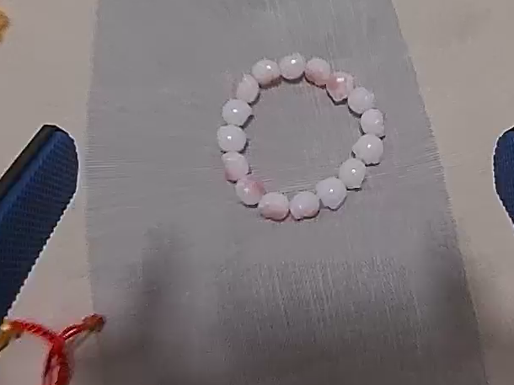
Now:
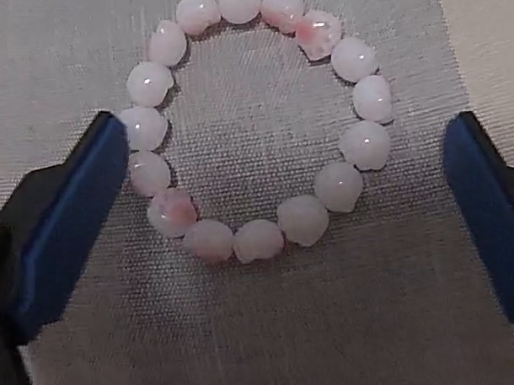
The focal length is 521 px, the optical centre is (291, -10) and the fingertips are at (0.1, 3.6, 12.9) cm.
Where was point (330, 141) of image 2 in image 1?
[347, 148]
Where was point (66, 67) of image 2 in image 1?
[176, 102]
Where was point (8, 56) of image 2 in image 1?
[132, 94]
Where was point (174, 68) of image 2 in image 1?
[251, 104]
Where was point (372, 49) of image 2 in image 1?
[373, 94]
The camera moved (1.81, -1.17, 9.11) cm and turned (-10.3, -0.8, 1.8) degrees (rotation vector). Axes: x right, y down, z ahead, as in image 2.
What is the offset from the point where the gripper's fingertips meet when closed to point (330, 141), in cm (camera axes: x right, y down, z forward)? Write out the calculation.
Same point in image 1: (347, 148)
Lens distortion: small
Without the rotation = (347, 148) rotated by (10.3, 0.8, -1.8) degrees = (356, 48)
Disparity in y = 48 - 141 = -93 px
Pixels from centre = 48 - (-10) = 58 px
Depth = (focal length * move down - pixels from centre * move ahead) / disparity = (521 * (-1.17) - 58 * 9.11) / (-93) = (-609.57 - 528.38) / (-93) = -1137.95 / (-93) = 12.2 cm
Right of the camera = (x - centre x) * depth / focal length = (330 - 291) * 12.2 / 521 = 0.9 cm
Down from the camera = (y - centre y) * depth / focal length = (141 - (-10)) * 12.2 / 521 = 3.5 cm
From the fingertips = (right, down, depth) - fingertips = (0.9, 3.5, 12.2) - (0.1, 3.6, 12.9) = (0.8, -0.1, -0.7) cm
Between the fingers? yes
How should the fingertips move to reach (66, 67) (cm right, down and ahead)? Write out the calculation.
Same point in image 1: (176, 102)
Lens distortion: too large to triangulate
Estimated depth ≈ 13.9 cm
Right of the camera ≈ -6.5 cm
Down from the camera ≈ 2.2 cm
From the fingertips = (right, down, depth) - fingertips = (-6.5, 2.2, 13.9) - (0.1, 3.6, 12.9) = (-6.6, -1.4, 1.0) cm
Between the fingers? no
